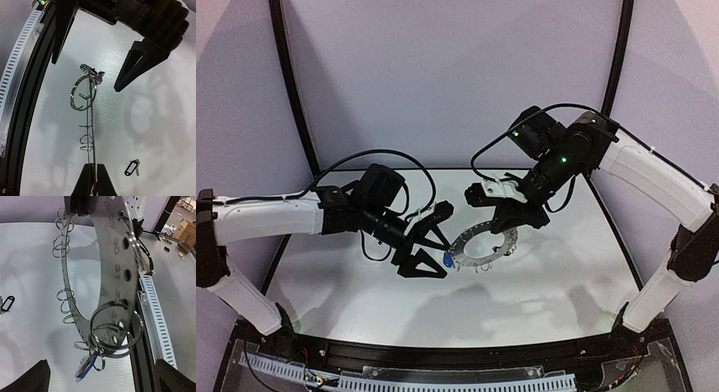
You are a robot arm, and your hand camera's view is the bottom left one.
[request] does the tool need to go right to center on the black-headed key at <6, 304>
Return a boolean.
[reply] False
